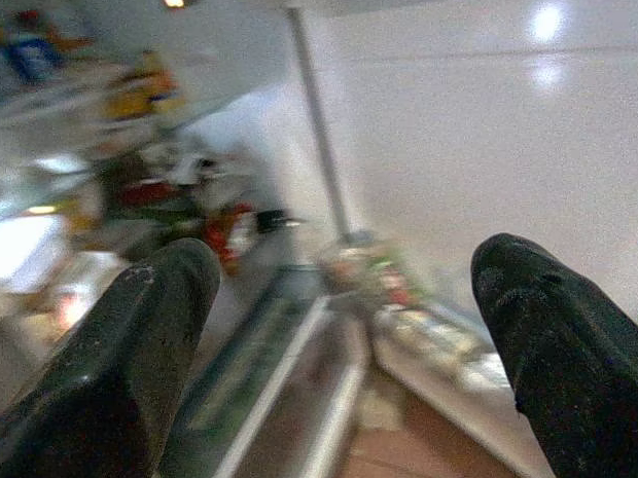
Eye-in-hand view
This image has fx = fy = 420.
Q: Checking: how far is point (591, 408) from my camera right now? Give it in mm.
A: 62 mm
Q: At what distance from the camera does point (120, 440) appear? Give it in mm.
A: 61 mm
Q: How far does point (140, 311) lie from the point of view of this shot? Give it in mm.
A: 66 mm
